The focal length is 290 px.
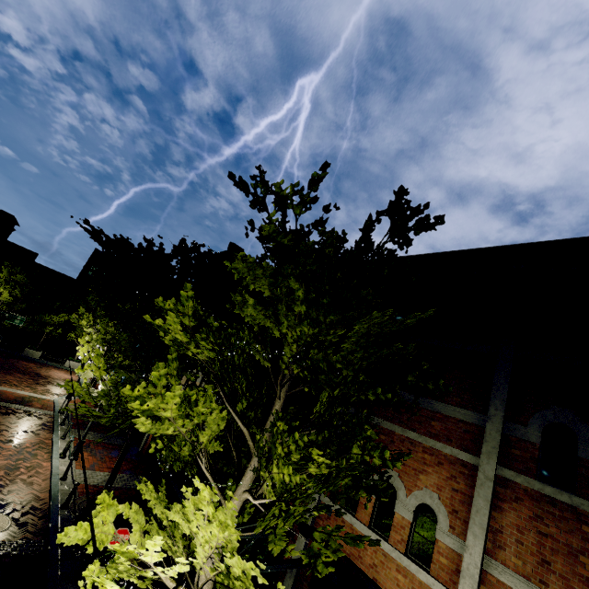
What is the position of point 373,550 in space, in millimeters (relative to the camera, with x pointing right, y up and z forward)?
(1866, -6079, 6984)

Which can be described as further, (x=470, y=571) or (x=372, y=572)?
(x=372, y=572)

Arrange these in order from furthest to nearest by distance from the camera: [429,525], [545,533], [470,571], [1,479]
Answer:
1. [1,479]
2. [429,525]
3. [470,571]
4. [545,533]

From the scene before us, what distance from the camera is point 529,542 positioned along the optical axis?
530cm

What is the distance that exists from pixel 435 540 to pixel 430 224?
6812 millimetres

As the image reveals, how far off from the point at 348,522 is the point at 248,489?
12.6ft

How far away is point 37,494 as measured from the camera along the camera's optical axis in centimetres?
1077

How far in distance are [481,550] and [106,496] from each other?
688cm

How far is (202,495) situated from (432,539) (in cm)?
534

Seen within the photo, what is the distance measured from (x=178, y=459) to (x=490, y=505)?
609 centimetres

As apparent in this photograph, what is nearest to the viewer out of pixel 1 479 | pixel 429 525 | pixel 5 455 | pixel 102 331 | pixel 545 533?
pixel 545 533

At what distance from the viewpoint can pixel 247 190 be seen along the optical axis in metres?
4.01

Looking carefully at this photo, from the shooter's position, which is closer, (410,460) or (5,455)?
(410,460)

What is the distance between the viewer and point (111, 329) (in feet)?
68.3

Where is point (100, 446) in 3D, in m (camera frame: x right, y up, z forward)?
(-10.63, -8.36, 16.16)

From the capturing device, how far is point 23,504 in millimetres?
10039

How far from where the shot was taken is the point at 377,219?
4121mm

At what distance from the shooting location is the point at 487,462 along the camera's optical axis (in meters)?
6.10

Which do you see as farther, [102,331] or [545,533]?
[102,331]

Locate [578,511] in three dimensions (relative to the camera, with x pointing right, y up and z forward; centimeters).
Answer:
(489, -373, 507)

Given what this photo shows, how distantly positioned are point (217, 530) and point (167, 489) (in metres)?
10.6

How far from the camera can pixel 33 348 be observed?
2934 centimetres

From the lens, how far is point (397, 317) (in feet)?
31.6
